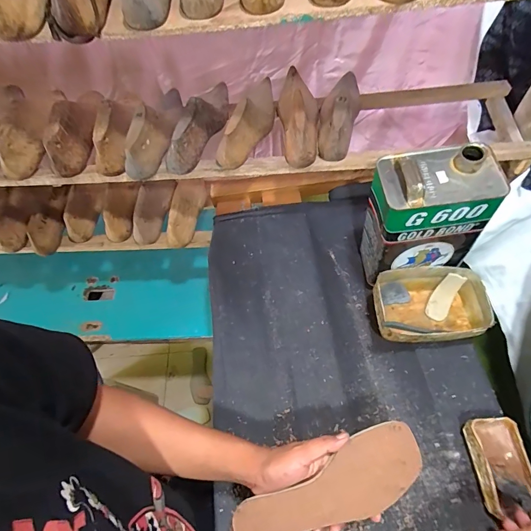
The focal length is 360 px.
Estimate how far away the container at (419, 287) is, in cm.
63.2
